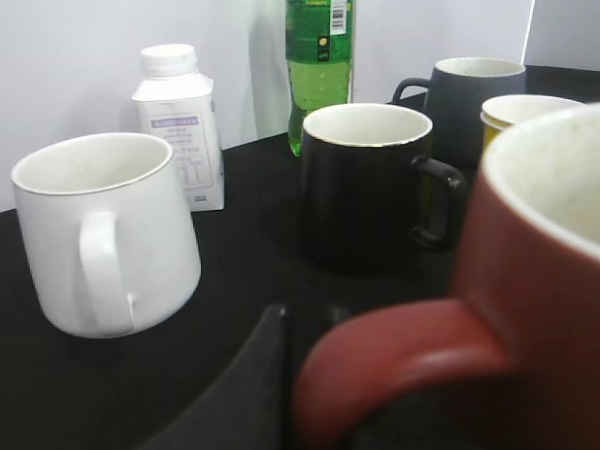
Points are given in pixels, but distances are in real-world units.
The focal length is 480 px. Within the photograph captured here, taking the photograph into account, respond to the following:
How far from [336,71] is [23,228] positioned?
0.937 ft

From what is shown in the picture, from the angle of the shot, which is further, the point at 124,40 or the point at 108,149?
the point at 124,40

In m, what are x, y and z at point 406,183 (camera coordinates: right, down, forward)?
(0.062, -0.025, 0.281)

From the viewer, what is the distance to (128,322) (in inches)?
8.53

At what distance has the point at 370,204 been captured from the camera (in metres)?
0.281

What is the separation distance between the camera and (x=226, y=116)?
48.4 centimetres

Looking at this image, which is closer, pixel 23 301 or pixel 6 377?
pixel 6 377

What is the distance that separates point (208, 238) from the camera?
1.111 feet

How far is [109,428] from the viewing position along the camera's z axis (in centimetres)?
20.8

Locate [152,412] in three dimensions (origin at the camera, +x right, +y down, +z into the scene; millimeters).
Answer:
(-65, 83, 215)

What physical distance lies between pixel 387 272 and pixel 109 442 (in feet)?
0.579

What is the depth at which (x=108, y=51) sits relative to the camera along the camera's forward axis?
1.291 feet

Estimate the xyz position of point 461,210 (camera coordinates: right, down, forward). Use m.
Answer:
(0.090, -0.008, 0.267)

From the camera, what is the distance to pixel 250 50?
472 mm

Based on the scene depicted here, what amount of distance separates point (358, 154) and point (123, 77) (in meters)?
0.247

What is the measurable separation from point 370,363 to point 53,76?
0.393 m

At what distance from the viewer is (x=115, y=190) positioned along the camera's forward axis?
222 mm

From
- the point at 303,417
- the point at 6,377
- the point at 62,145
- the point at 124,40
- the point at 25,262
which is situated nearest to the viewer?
the point at 303,417

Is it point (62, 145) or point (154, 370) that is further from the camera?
point (62, 145)

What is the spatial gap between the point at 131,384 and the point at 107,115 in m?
0.265

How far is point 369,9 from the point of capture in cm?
55.2

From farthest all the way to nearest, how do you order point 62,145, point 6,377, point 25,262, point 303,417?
point 25,262 > point 62,145 > point 6,377 > point 303,417
